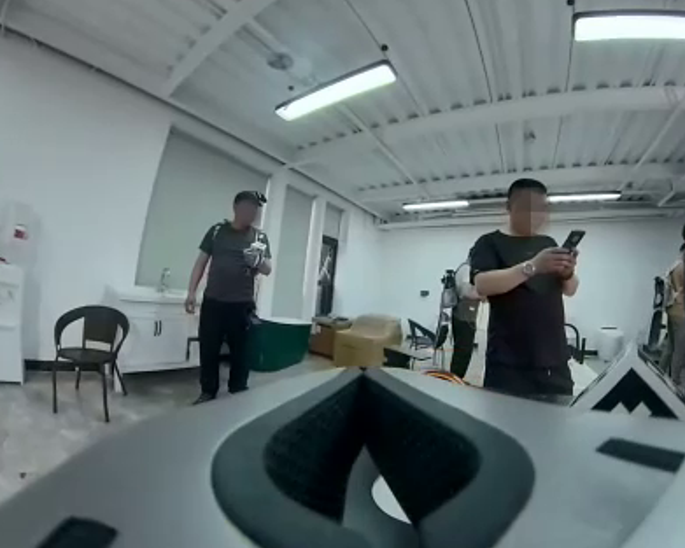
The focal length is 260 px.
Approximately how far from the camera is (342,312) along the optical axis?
492.0cm

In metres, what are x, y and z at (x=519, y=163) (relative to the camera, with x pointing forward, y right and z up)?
(2.997, 2.462, 1.488)

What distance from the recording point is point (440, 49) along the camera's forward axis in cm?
149.2

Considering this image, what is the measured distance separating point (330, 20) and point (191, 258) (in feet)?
8.621

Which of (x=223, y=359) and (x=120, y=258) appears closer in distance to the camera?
(x=120, y=258)

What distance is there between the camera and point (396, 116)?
97.09 inches

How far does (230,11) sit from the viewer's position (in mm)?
1227

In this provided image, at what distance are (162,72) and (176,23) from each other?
28.06 inches

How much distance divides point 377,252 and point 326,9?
4.410 meters

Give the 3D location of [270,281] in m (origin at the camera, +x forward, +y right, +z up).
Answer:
(3.574, -0.979, -0.105)

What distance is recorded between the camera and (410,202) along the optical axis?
4484 mm

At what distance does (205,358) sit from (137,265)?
1.214m

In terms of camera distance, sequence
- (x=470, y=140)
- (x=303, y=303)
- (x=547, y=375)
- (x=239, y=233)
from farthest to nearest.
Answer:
(x=303, y=303) → (x=470, y=140) → (x=239, y=233) → (x=547, y=375)

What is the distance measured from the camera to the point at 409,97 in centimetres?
212.8

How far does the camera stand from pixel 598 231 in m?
3.309

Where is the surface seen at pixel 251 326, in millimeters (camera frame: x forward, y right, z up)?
(1901, -664, -391)

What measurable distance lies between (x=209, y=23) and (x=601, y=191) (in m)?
5.221

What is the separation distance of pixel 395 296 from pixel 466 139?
10.557 ft

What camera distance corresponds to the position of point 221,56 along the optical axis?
1739 millimetres

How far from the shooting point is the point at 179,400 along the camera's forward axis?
1.882 meters

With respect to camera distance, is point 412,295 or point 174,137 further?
point 412,295

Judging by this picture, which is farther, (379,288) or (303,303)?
(379,288)

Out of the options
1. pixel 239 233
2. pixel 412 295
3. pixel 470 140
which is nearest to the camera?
pixel 239 233
